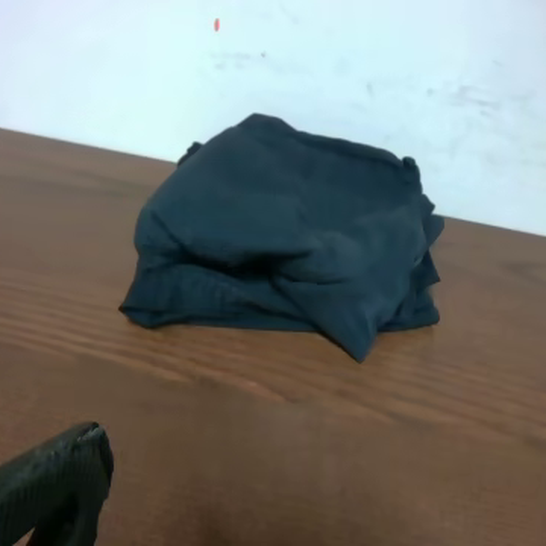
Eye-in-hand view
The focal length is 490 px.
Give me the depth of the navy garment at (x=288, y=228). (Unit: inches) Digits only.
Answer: 14.2
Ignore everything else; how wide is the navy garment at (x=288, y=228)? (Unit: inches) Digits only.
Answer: 8.9
